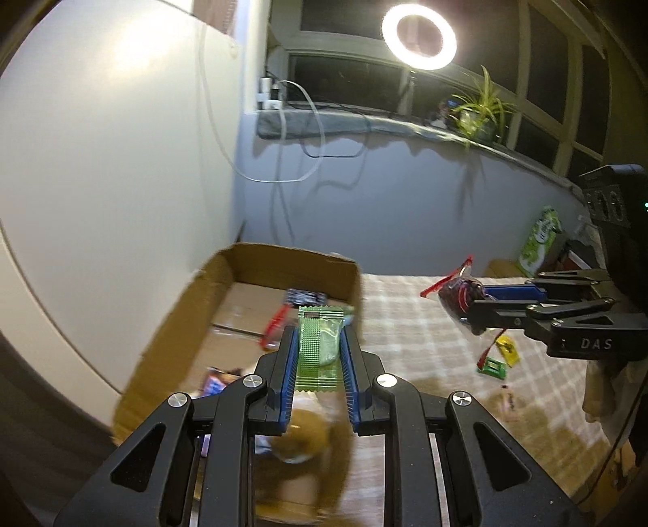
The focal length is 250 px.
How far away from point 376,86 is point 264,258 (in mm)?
1343

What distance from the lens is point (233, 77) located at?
419 millimetres

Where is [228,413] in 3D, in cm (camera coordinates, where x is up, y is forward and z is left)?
(-4.3, 6.2, 2.7)

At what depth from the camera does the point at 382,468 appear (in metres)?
0.16

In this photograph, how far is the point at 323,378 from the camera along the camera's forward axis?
0.356 ft

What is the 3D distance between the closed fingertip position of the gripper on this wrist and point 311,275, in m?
0.17

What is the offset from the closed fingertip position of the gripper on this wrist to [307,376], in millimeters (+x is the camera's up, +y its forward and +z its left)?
(-16, -21, 5)

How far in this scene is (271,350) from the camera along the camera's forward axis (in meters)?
0.25

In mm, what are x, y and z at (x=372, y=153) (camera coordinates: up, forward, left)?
(320, 626, -146)

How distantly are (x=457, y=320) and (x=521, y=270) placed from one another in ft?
3.41

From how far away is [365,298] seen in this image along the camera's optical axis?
32.2 cm

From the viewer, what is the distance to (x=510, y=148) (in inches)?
48.64

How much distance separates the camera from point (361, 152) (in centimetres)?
62.5

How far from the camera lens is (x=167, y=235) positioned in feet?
0.92

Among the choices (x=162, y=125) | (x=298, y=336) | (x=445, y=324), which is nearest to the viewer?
(x=298, y=336)

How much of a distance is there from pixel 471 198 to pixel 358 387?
0.85m

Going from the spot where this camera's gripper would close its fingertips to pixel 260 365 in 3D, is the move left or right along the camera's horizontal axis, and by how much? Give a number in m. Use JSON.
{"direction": "left", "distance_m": 0.023}

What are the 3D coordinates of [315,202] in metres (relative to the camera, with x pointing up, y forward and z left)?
(0.198, 0.717, 0.013)

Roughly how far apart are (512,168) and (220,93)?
35.66 inches

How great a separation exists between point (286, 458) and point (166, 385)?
130 mm

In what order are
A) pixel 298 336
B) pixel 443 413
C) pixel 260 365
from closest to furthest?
1. pixel 443 413
2. pixel 260 365
3. pixel 298 336

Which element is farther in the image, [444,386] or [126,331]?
[444,386]

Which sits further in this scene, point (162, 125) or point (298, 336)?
point (162, 125)

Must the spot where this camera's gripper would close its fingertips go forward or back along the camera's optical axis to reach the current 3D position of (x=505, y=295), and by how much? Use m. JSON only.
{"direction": "forward", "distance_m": 0.022}

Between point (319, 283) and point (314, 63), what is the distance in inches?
52.38

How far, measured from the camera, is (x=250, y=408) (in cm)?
6.9

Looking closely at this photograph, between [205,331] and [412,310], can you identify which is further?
[412,310]
